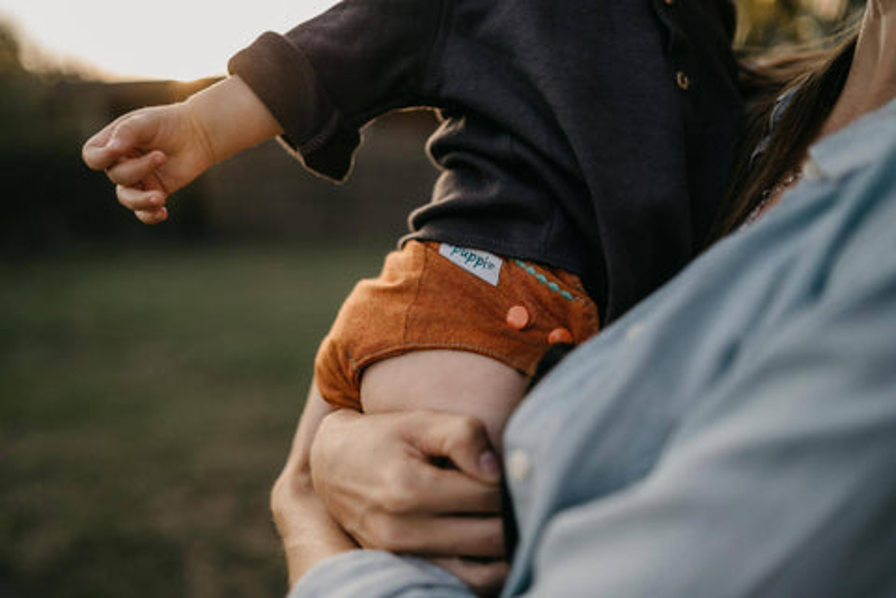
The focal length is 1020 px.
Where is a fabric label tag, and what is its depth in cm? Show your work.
Position in the image: (475, 262)
Edge pixels: (439, 245), (499, 273)
Size in pixels = √((499 - 439)² + (273 - 245)²) = 66 px
True size ≈ 4.2 cm
Depth = focal length · true size / size in pixels = 1020 · 4.2 / 66 = 64.9 cm
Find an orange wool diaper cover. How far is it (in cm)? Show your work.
Position in the image: (452, 313)
Edge pixels: (325, 339), (583, 290)
Size in pixels = √((583 - 325)² + (339 - 290)²) = 263 px
True size ≈ 16.6 cm
Depth = focal length · true size / size in pixels = 1020 · 16.6 / 263 = 64.4 cm
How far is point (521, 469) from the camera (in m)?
0.506
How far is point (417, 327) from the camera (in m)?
0.625
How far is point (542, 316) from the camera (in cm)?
63.7
